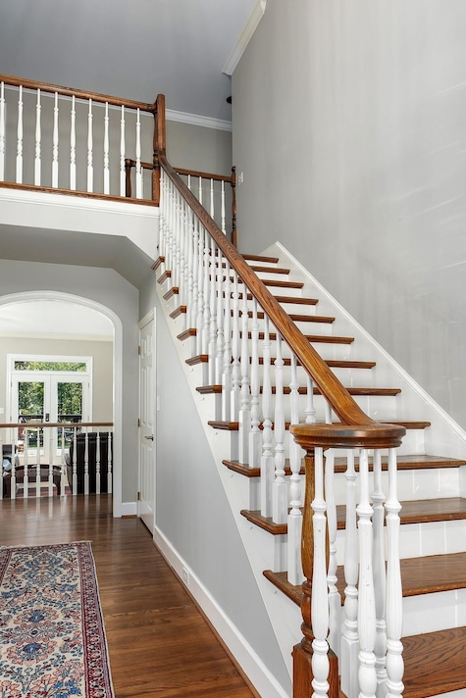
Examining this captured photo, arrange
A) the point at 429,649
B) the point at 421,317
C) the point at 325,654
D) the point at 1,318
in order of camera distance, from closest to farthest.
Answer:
1. the point at 325,654
2. the point at 429,649
3. the point at 421,317
4. the point at 1,318

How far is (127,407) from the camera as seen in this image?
570 cm

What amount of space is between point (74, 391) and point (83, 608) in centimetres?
1076

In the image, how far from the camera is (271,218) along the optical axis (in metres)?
5.03

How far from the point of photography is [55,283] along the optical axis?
215 inches

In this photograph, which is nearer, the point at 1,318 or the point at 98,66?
the point at 98,66

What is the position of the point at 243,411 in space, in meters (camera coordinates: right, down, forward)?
(0.05, 0.29, 2.56)

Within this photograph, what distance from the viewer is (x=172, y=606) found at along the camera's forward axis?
129 inches

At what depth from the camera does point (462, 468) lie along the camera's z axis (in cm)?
275

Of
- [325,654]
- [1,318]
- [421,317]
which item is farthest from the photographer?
[1,318]

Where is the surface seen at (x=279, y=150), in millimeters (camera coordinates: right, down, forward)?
(423, -1837, 4816)

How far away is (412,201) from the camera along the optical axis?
10.3 ft

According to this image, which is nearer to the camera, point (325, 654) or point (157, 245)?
point (325, 654)

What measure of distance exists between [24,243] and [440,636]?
4.21 metres

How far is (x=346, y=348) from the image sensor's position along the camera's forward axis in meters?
3.68

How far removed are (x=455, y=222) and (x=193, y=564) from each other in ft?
8.34

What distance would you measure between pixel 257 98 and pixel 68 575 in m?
4.62

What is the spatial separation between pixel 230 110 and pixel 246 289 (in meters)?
5.03

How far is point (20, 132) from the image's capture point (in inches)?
164

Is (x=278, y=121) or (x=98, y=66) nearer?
(x=278, y=121)

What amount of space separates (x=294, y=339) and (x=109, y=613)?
7.07ft

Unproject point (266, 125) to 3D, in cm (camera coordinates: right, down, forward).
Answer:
(32, -218, 507)

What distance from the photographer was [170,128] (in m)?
6.74
